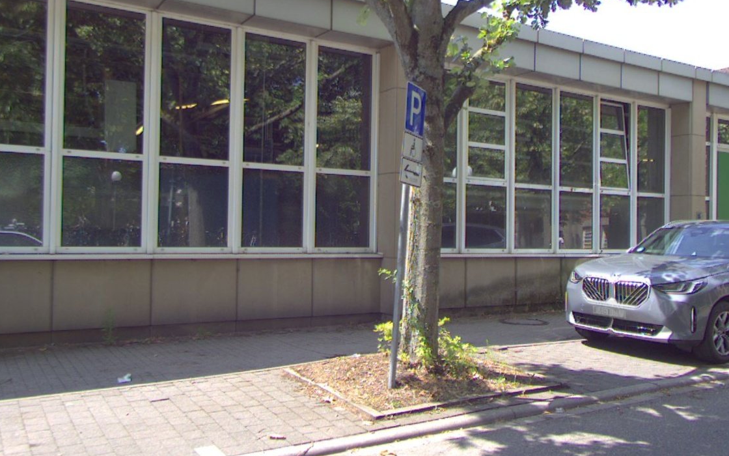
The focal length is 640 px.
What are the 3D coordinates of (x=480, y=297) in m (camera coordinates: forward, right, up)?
(11.17, 1.97, -1.15)

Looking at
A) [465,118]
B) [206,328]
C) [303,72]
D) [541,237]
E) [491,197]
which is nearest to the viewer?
[206,328]

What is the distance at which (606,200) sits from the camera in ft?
46.2

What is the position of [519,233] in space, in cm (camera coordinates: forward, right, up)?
(1318, 311, -11)

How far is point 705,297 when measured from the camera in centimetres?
763

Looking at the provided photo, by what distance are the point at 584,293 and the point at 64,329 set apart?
21.2 feet

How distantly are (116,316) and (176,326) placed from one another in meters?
0.80

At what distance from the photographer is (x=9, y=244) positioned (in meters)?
7.35

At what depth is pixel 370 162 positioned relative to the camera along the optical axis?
10066 mm

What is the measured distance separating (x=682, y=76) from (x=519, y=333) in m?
7.86

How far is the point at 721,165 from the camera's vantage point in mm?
15656

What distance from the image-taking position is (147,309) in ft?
26.4

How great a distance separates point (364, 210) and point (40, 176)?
467cm

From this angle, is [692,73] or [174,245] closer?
[174,245]

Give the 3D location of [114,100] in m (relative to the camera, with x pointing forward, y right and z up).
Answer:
(9.27, -3.71, 1.81)

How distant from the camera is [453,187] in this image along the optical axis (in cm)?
1108

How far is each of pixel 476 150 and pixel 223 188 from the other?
5.29m

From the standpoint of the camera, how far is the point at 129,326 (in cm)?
800

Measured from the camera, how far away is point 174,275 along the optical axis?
8.20 meters

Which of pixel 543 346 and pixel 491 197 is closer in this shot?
pixel 543 346

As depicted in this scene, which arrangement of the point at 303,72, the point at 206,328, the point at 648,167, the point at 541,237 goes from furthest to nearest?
1. the point at 648,167
2. the point at 541,237
3. the point at 303,72
4. the point at 206,328

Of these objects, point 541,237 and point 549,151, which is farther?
point 541,237

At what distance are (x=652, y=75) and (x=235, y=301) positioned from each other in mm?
9701
